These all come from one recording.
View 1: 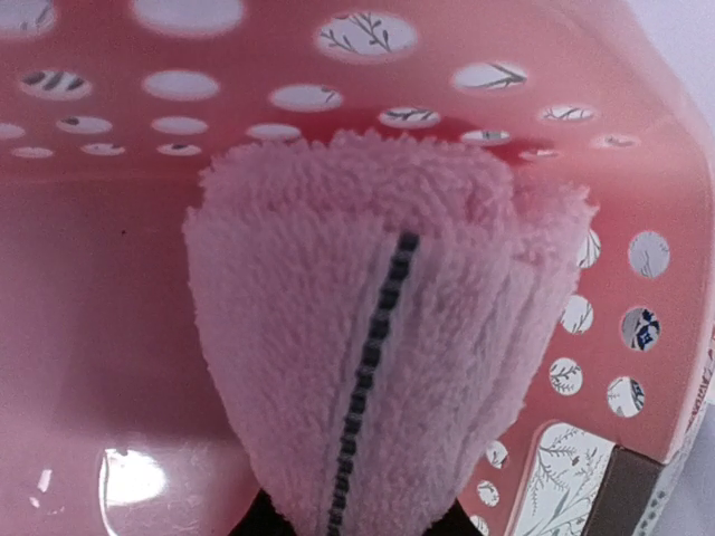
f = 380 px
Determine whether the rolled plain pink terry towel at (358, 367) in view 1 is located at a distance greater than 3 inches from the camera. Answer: No.
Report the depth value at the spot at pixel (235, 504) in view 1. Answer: 3.8 inches.
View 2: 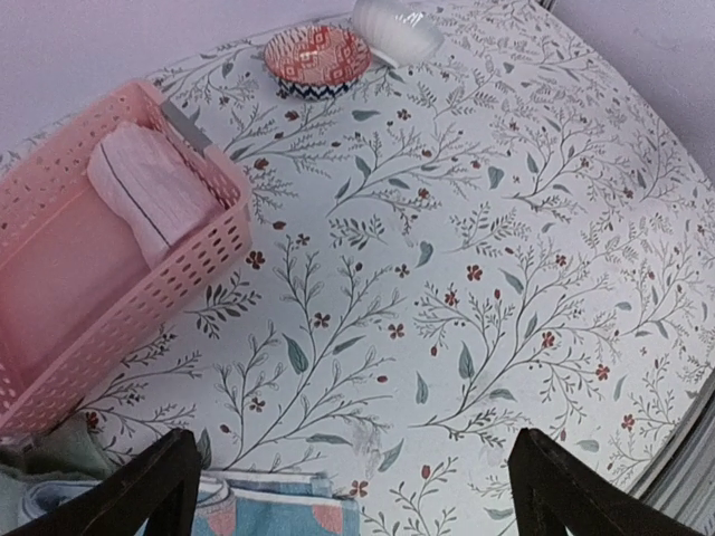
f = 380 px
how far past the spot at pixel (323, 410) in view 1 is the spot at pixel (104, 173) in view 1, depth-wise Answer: 0.9 inches.
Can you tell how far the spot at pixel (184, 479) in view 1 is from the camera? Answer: 3.5 inches.
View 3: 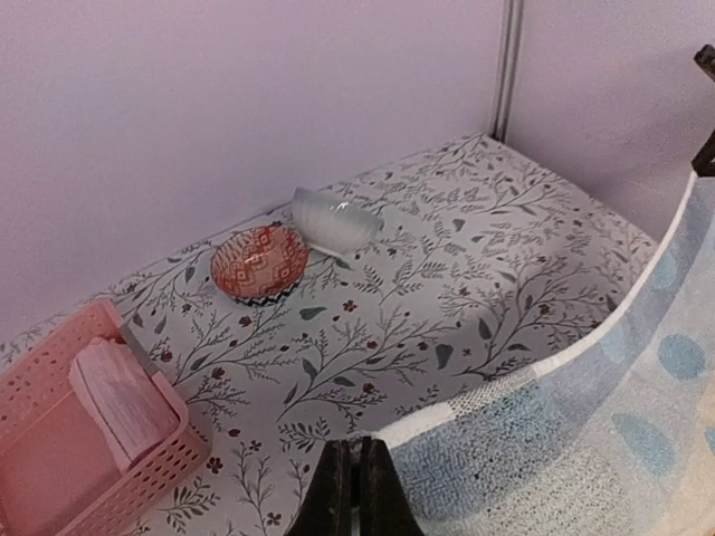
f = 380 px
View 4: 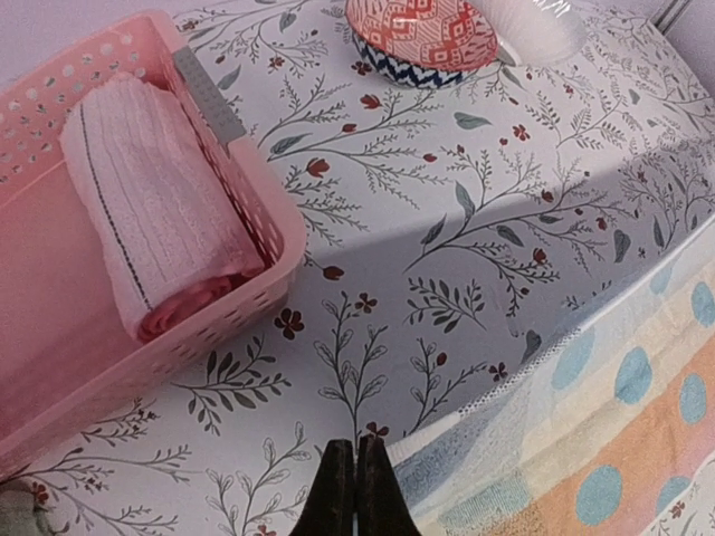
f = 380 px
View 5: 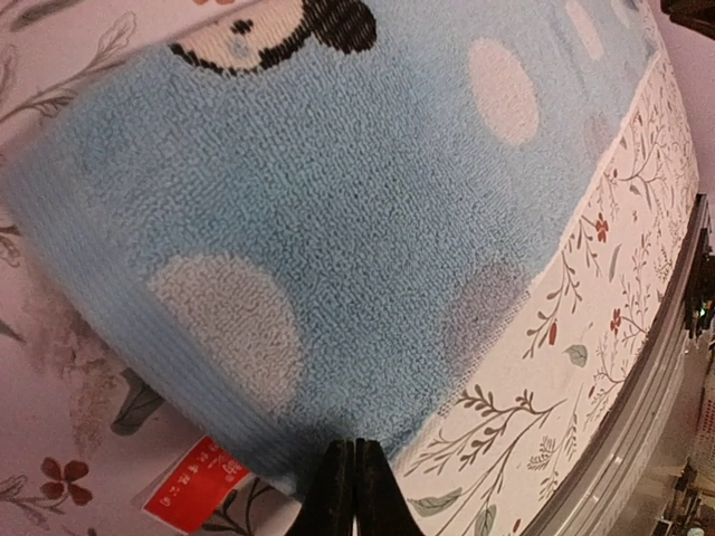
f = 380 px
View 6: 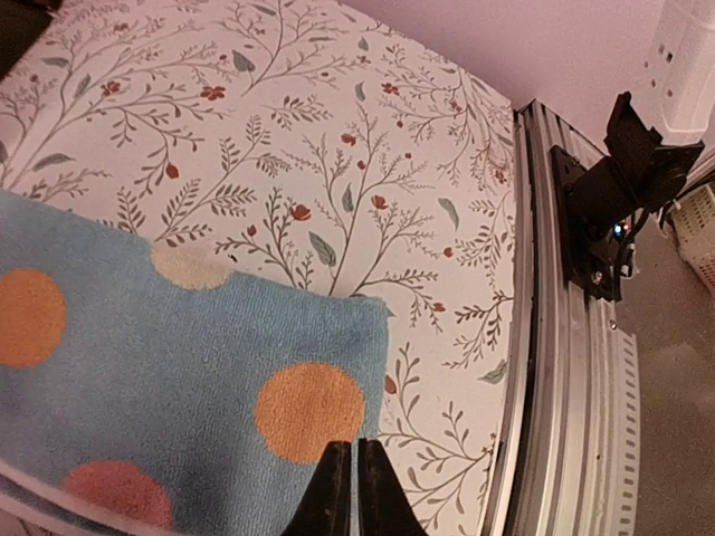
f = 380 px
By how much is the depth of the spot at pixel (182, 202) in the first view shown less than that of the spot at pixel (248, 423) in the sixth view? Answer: 2.4 inches.
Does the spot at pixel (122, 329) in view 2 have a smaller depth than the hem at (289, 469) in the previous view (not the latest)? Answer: No.
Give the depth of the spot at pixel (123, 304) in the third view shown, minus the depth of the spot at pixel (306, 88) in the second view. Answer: 4.3 inches.
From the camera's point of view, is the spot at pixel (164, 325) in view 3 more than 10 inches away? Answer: Yes.
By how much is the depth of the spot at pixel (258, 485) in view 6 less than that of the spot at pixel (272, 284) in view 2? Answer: 7.5 inches.
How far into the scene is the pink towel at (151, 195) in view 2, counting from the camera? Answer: 10.7 inches.
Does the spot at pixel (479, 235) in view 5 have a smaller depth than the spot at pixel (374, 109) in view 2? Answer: Yes.
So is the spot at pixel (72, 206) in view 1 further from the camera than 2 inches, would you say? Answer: Yes.
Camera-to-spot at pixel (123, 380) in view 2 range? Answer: 10.7 inches.
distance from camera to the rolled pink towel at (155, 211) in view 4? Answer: 6.3 inches.
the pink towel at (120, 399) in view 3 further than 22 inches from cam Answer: No.
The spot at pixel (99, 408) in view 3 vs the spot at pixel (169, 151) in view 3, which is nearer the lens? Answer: The spot at pixel (99, 408) in view 3.
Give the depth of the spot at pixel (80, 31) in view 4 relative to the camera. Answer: 10.3 inches.
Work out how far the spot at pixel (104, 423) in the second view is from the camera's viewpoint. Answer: 10.0 inches.
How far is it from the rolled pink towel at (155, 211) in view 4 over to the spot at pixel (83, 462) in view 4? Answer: 6.4 inches.
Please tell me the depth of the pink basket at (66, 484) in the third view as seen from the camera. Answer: 11.0 inches.
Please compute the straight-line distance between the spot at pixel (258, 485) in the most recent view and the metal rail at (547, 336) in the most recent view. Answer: 8.8 inches.
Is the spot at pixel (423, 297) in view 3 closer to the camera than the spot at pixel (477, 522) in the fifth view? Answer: No.
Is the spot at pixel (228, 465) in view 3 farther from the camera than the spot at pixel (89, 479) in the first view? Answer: Yes.
